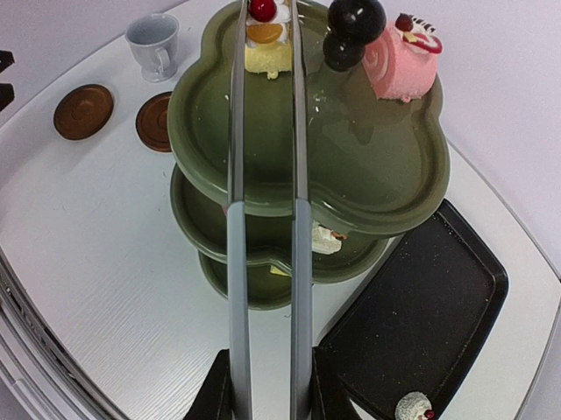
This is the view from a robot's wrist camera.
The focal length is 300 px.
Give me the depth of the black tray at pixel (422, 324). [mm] 400 mm
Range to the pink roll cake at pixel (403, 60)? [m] 0.160 m
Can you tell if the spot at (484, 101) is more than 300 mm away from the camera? yes
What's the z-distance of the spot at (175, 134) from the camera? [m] 0.154 m
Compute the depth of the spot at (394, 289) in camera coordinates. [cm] 41.0 cm
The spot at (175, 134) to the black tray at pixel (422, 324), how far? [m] 0.429 m
